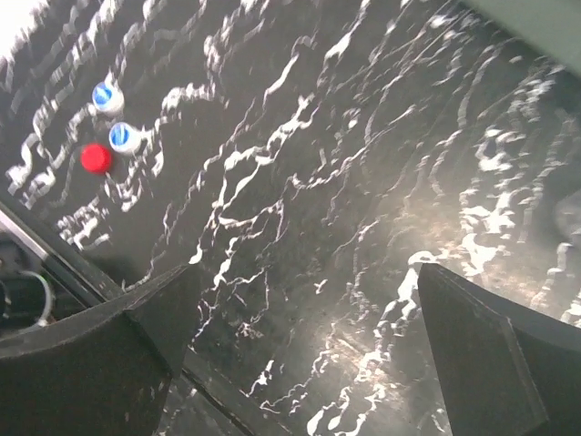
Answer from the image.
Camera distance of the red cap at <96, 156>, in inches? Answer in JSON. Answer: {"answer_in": 17}
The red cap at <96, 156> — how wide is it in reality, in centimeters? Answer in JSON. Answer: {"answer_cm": 3}
